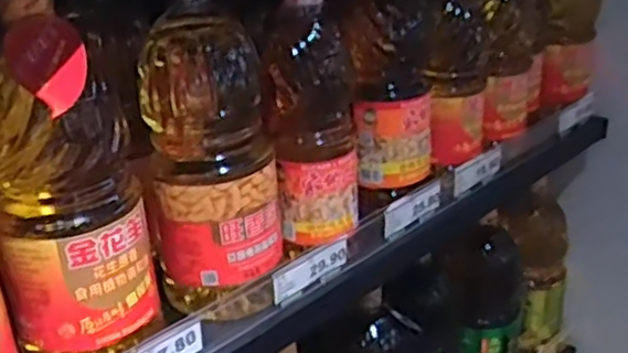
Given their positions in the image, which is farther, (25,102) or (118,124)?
(118,124)

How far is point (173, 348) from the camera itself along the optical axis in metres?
0.540

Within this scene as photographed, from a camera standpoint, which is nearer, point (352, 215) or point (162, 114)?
point (162, 114)

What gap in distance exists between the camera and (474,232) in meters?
0.952

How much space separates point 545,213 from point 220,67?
643mm

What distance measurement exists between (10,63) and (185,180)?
17.5 cm

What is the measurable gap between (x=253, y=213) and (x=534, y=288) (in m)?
0.610

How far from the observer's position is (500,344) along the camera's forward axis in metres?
0.999

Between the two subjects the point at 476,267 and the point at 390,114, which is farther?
the point at 476,267

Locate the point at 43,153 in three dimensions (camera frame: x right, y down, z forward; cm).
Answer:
(-17.5, -1.5, 47.1)

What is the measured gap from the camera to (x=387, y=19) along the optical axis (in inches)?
27.04

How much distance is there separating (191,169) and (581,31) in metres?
0.590

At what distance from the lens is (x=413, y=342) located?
85.7cm

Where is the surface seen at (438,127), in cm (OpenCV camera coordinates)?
(12.8, -5.1, 78.1)

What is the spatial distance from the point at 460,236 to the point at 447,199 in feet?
0.576

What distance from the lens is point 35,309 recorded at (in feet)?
1.652

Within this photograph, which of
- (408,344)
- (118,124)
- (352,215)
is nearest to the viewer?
(118,124)

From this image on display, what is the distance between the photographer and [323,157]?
65.4 centimetres

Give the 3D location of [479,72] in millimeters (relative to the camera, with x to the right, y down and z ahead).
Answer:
(175, -110, 807)

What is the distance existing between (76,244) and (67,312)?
0.052 metres

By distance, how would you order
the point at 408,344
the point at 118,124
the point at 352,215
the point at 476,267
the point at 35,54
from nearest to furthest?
the point at 35,54 → the point at 118,124 → the point at 352,215 → the point at 408,344 → the point at 476,267

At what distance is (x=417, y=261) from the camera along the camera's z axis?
34.68 inches

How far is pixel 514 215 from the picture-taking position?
1067 millimetres
